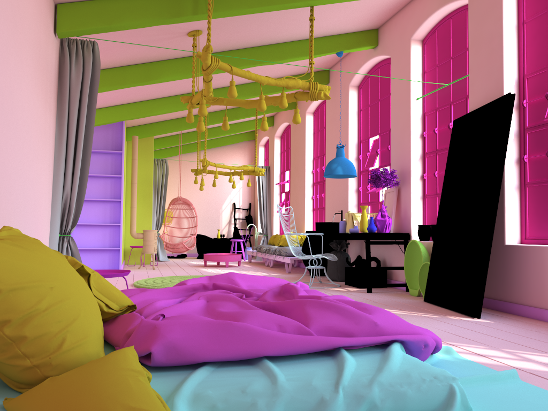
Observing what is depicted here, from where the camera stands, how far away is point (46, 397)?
149 centimetres

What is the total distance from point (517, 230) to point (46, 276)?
4682 millimetres

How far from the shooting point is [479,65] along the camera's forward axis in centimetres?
538

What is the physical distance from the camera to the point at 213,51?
6.88m

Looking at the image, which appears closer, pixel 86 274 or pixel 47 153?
pixel 86 274

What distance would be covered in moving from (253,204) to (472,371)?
12.9 m

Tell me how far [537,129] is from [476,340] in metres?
2.48

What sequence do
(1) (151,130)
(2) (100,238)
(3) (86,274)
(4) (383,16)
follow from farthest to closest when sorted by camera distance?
1. (1) (151,130)
2. (2) (100,238)
3. (4) (383,16)
4. (3) (86,274)

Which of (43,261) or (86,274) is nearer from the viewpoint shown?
(43,261)

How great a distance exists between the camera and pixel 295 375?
1958 mm

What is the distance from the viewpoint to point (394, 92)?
283 inches

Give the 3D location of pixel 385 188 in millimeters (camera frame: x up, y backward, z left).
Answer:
(742, -15772, -3708)

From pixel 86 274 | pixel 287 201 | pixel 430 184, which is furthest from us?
pixel 287 201

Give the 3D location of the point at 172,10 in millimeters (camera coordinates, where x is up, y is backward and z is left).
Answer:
(2014, -4766, 1018)

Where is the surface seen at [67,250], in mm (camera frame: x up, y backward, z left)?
(-386, -4668, 2029)

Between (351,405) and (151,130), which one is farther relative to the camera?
(151,130)

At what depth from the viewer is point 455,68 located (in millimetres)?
6146

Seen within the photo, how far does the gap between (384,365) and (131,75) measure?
575cm

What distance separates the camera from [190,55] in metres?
6.82

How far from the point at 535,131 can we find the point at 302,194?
258 inches

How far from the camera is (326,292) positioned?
642 cm

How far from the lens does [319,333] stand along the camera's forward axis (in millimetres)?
2301

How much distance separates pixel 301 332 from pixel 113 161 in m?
8.03
